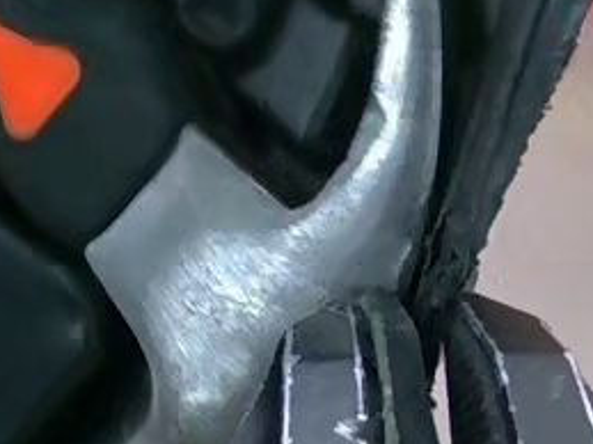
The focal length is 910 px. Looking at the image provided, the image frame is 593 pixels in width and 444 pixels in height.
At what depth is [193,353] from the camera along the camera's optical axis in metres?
0.108

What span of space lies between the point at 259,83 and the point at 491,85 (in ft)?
0.101

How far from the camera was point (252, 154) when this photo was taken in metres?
0.115

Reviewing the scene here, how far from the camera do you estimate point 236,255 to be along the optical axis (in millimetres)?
107

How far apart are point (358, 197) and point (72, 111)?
0.130ft

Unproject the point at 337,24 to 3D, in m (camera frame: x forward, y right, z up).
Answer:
(0.112, 0.005, 0.024)

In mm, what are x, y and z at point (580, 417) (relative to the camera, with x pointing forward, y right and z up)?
(73, 23, -16)

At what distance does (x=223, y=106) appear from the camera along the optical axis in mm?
116

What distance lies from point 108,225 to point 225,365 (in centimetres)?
2.4

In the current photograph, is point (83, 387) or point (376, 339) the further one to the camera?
point (83, 387)

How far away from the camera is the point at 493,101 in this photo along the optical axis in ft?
0.320

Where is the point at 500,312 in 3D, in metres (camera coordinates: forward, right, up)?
(0.089, 0.020, -0.009)

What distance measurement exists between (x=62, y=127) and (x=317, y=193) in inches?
1.38

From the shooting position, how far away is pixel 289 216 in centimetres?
10.5

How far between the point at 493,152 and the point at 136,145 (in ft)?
0.145

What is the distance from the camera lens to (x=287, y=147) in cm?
11.4

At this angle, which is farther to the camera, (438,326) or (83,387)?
(83,387)

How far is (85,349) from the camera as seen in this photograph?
0.116m

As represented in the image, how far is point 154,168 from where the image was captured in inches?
4.46
